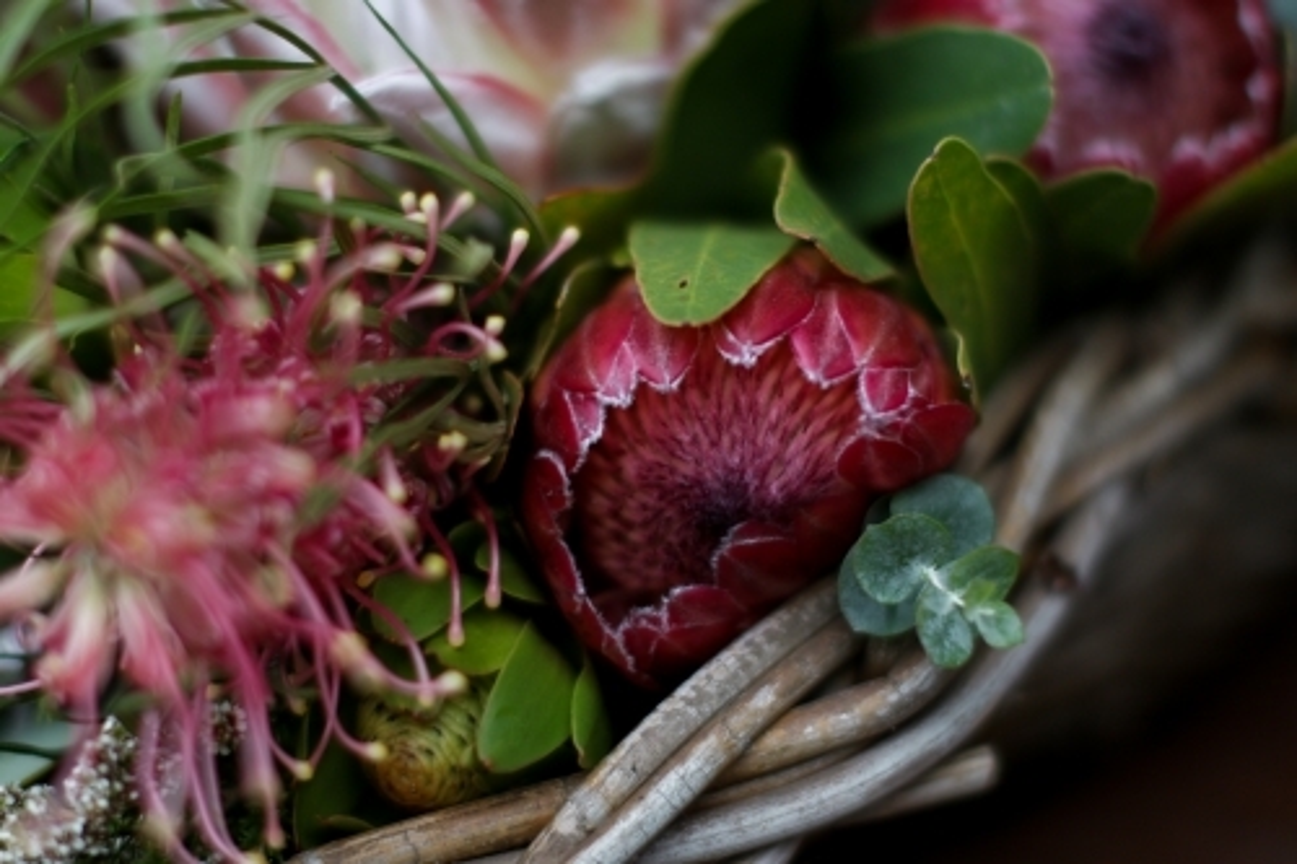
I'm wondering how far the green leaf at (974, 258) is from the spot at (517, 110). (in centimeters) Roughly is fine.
8
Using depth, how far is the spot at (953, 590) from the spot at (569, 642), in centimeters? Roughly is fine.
6
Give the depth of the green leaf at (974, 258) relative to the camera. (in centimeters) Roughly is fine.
35
